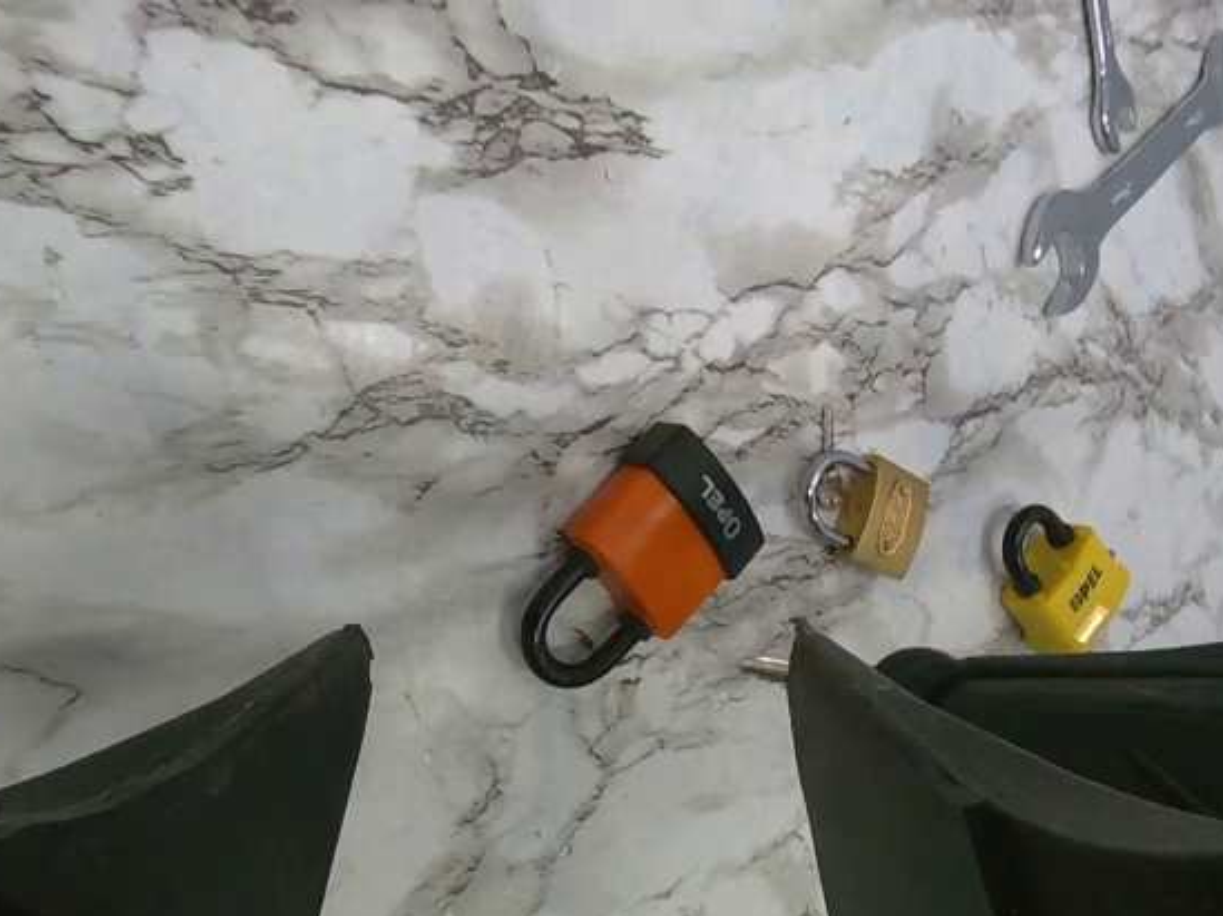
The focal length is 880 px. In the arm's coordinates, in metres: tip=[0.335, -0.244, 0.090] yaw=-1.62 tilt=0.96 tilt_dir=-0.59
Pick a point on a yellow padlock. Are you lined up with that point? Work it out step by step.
Yellow padlock: pixel (1061, 585)
Where the gripper would land if lowered straight down: (402, 600)
Offset right in the image ≈ 0.268 m
Offset up in the image ≈ -0.018 m
Image right, in the arm's axes = (cos(yaw), sin(yaw)) = (cos(-1.62), sin(-1.62)) = (-0.049, -0.999)
Image up, in the arm's axes = (-sin(yaw), cos(yaw)) = (0.999, -0.049)
Move = offset right * image right + offset up * image up = 0.268 * (-0.049, -0.999) + (-0.018) * (0.999, -0.049) = (-0.031, -0.267) m
New position = tip + move = (0.335, -0.244) + (-0.031, -0.267) = (0.304, -0.511) m
Distance to move = sqrt((-0.031)^2 + (-0.267)^2) = 0.269 m
Lined up (within 0.02 m)? 0.269 >= 0.02, so no
